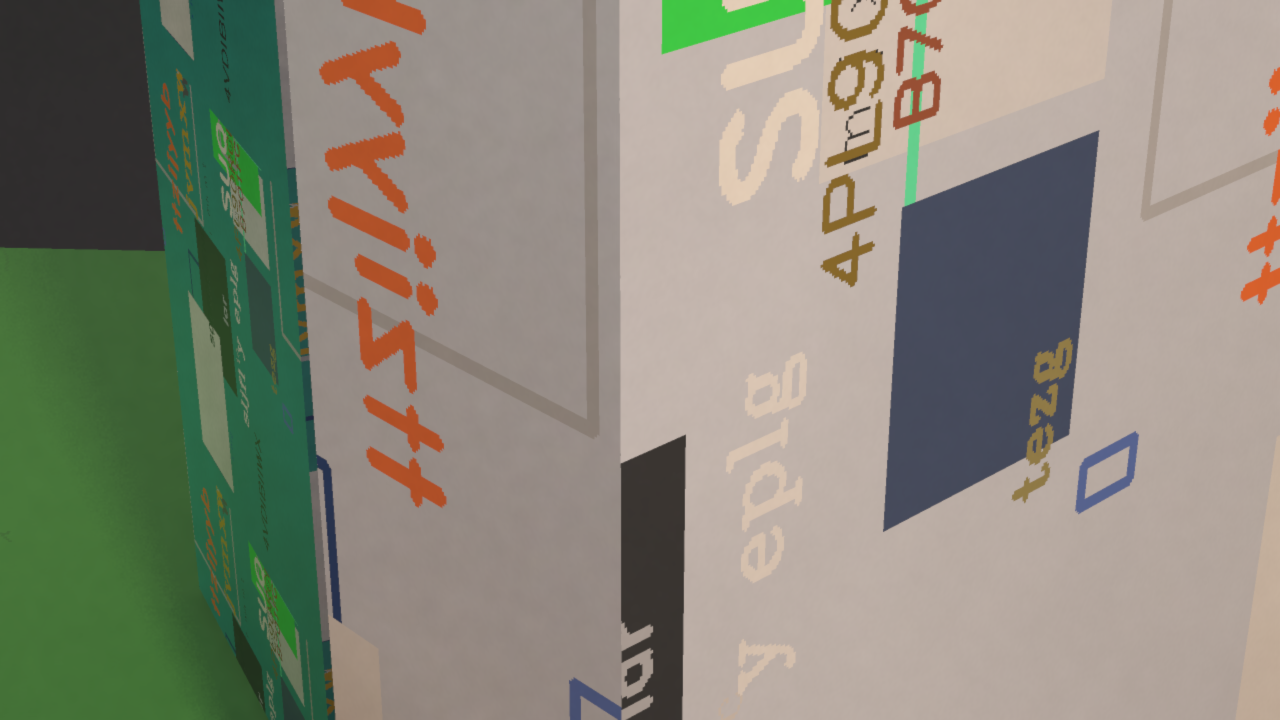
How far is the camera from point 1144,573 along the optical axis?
30.0cm

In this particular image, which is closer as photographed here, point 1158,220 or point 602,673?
point 602,673

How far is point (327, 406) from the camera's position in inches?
10.13

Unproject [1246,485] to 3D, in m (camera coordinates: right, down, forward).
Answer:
(0.085, 0.018, 0.312)

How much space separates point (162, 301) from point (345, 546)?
28.0 cm

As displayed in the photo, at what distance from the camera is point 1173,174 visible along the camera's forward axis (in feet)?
0.891

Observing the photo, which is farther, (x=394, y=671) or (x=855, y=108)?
(x=394, y=671)

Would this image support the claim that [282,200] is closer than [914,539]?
No

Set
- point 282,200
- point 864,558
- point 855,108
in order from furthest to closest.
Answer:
point 282,200
point 864,558
point 855,108

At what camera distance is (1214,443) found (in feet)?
0.990

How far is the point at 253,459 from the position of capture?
348 millimetres

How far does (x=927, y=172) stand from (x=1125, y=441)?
0.065m

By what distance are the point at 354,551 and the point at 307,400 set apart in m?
0.052

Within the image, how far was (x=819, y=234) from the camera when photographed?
0.228 meters

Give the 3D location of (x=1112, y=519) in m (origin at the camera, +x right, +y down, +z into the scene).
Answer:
(0.062, 0.021, 0.289)

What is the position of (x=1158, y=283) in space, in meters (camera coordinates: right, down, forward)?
(0.065, -0.010, 0.278)

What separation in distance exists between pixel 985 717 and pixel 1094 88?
3.26 inches

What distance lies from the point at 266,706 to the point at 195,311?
68 millimetres

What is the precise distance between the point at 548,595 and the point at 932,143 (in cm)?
6.3

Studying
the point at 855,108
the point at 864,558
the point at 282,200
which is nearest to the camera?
the point at 855,108

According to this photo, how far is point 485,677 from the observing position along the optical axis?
25.0cm

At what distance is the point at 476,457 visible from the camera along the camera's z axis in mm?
237

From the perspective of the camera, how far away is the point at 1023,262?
0.837ft
